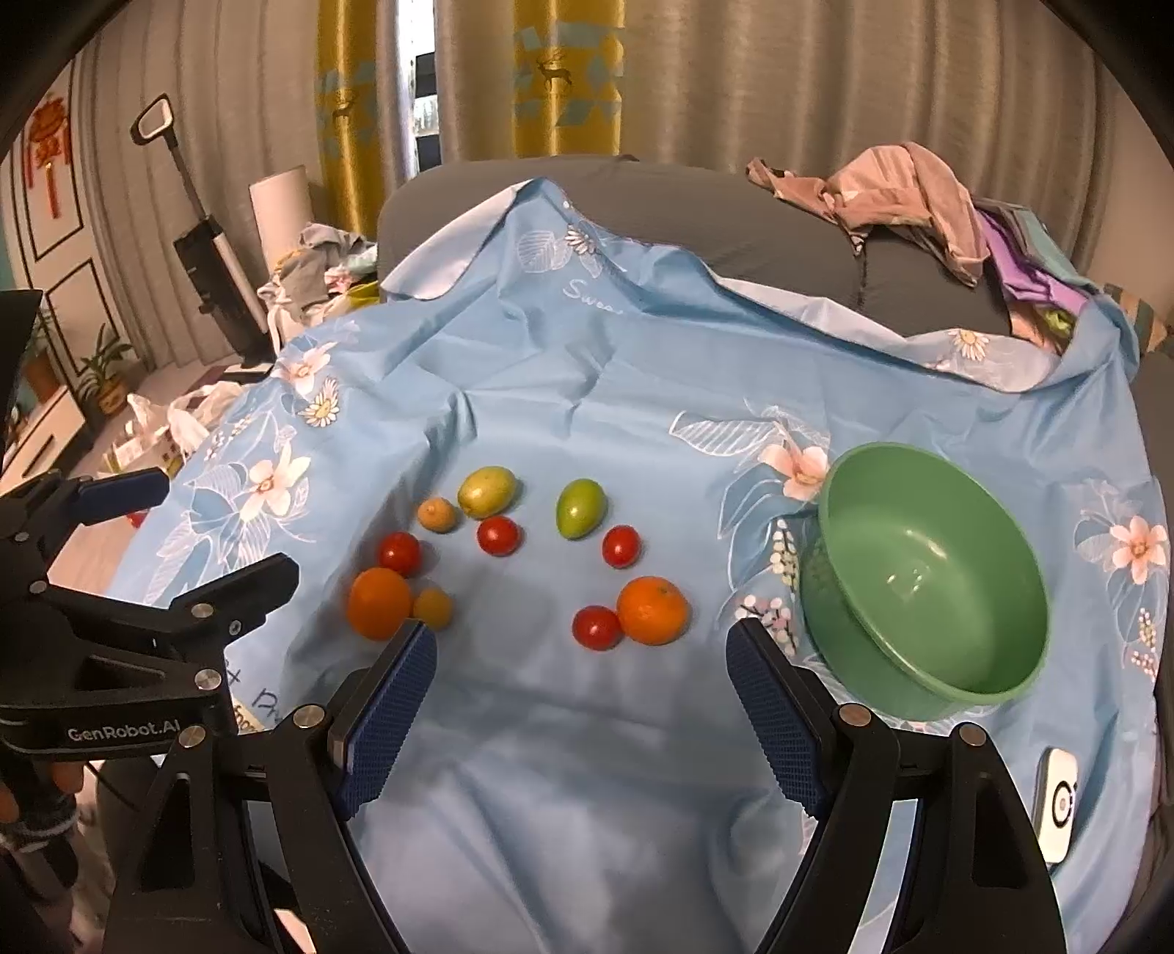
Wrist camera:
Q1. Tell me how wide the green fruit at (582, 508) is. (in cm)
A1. 3.6 cm

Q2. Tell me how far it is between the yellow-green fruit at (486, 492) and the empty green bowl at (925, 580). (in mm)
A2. 353 mm

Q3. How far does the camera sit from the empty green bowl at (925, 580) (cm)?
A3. 28.5 cm

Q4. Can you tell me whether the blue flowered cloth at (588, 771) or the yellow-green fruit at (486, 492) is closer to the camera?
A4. The blue flowered cloth

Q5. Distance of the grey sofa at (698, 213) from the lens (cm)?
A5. 51.7 cm

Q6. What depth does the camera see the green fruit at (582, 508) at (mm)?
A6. 311 mm

